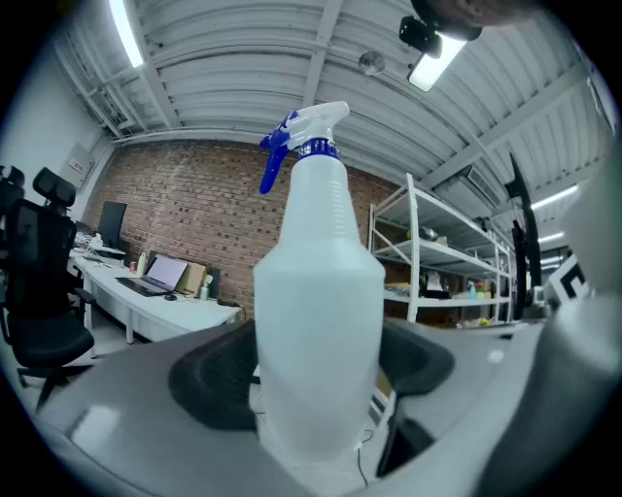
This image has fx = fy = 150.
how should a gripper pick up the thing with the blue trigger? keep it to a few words grip the body, avoid the trigger
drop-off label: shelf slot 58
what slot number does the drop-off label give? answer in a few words slot 58
i need the depth for the spray bottle at (319,291)
I need it in cm. A rough figure will do. 5 cm
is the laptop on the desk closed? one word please no
Roughly how far is the spray bottle at (319,291) from the spot at (373,132) in the actual scene? I need it in cm. A rough figure will do. 215 cm
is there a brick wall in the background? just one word yes
